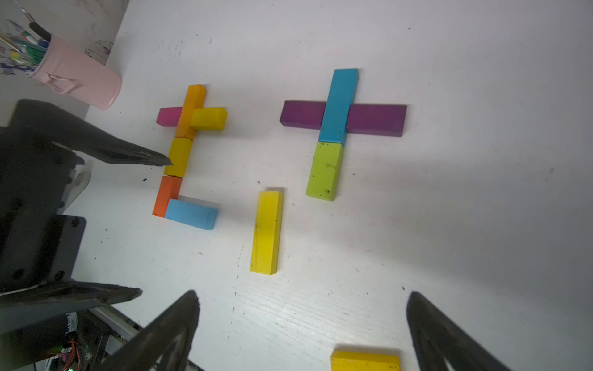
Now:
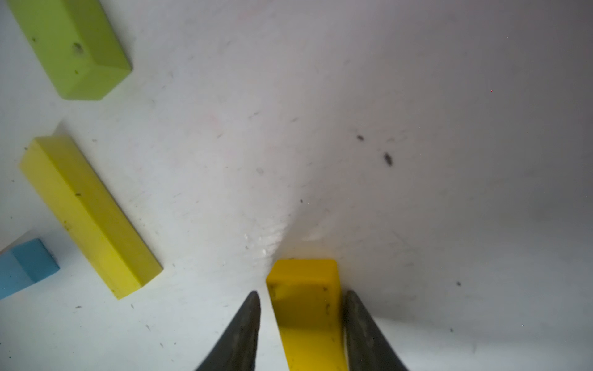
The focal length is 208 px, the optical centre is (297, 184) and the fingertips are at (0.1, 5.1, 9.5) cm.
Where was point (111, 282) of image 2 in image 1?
[255, 260]
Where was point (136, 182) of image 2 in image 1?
[298, 231]
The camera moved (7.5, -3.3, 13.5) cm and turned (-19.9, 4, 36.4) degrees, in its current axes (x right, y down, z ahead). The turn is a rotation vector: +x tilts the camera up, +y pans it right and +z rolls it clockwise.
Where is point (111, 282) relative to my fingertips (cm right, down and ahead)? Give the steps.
In image 1: (255, 260)
Lens distortion: small
Without the rotation = (255, 260) rotated by (19.9, -4, -36.4) degrees = (273, 203)
Parallax in x = 273 - 111 = 162 px
Pixels from centre = 273 - 297 = -24 px
Depth = (focal length × move right - pixels from centre × move ahead) / parallax = (208 × 7.5 - (-24) × 13.5) / 162 = (1560 - (-324)) / 162 = 1884 / 162 = 11.6 cm
Right of the camera ≈ -10.4 cm
Down from the camera ≈ 5.1 cm
Offset = (right, down, depth) - fingertips = (-10.4, 5.1, 11.6) - (0.1, 5.1, 9.5) = (-10.5, 0.0, 2.1) cm
Between the fingers? no
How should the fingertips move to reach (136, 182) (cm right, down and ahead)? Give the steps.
In image 1: (298, 231)
Lens distortion: small
Without the rotation = (298, 231) rotated by (19.9, -4, -36.4) degrees = (289, 157)
Parallax in x = 289 - 136 = 153 px
Pixels from centre = 289 - 297 = -8 px
Depth = (focal length × move right - pixels from centre × move ahead) / parallax = (208 × 7.5 - (-8) × 13.5) / 153 = (1560 - (-108)) / 153 = 1668 / 153 = 10.9 cm
Right of the camera = (x - centre x) × depth / focal length = (136 - 297) × 10.9 / 208 = -8.4 cm
Down from the camera = (y - centre y) × depth / focal length = (182 - 184) × 10.9 / 208 = -0.1 cm
Offset = (right, down, depth) - fingertips = (-8.4, -0.1, 10.9) - (0.1, 5.1, 9.5) = (-8.5, -5.2, 1.4) cm
Between the fingers? no
